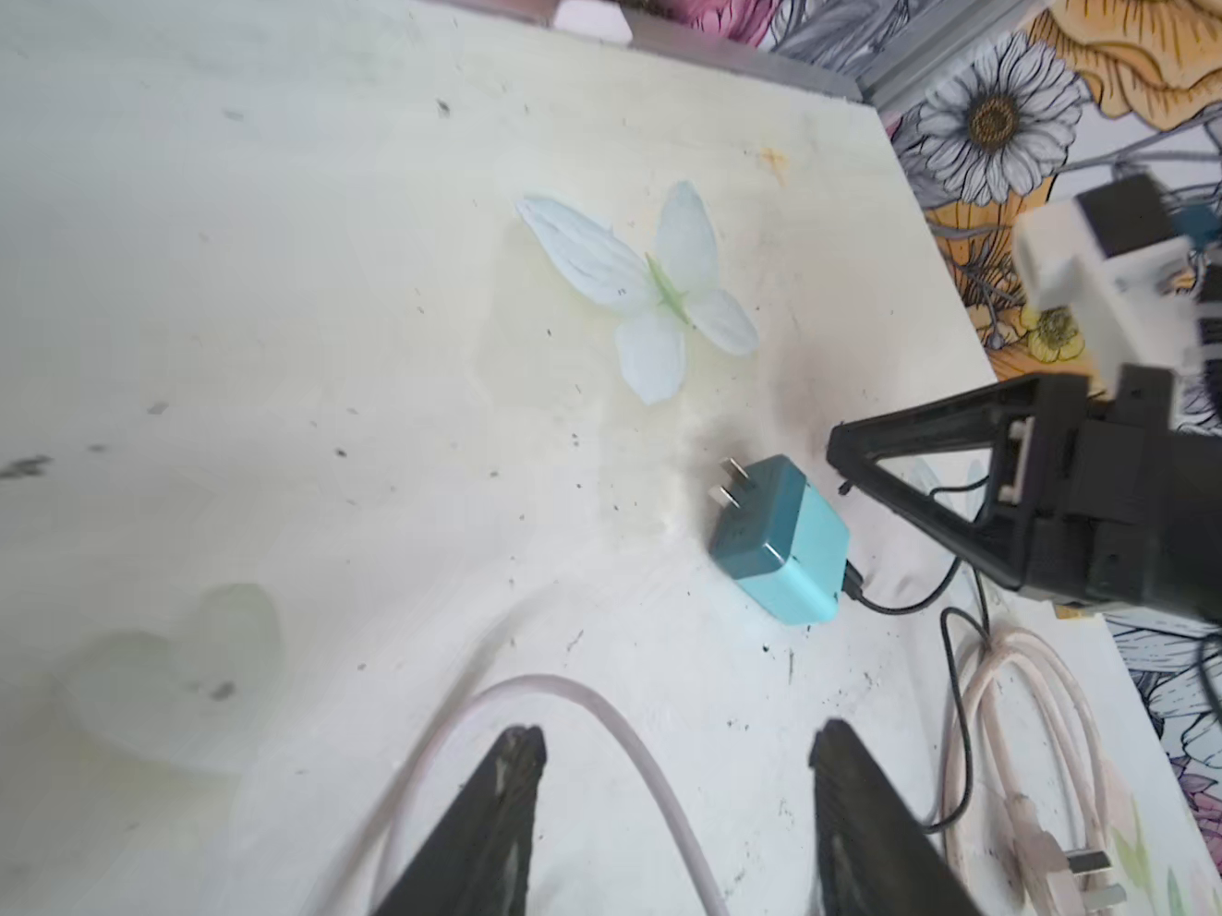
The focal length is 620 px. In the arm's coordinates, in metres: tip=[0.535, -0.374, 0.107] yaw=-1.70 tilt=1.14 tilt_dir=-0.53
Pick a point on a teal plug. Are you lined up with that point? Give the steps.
Teal plug: pixel (778, 546)
Where the gripper would land if lowered vertically: (452, 779)
Error right in the picture ≈ 0.090 m
Error up in the picture ≈ 0.065 m
Picture right, in the arm's axes = (cos(yaw), sin(yaw)) = (cos(-1.70), sin(-1.70)) = (-0.129, -0.992)
Picture up, in the arm's axes = (-sin(yaw), cos(yaw)) = (0.992, -0.129)
Move = error right × picture right + error up × picture up = 0.090 × (-0.129, -0.992) + 0.065 × (0.992, -0.129) = (0.053, -0.098) m
New position = tip + move = (0.535, -0.374) + (0.053, -0.098) = (0.588, -0.472) m
Length of the move = √(0.053² + (-0.098)²) = 0.111 m
Lined up (within 0.02 m)? 0.111 ≥ 0.02, so no
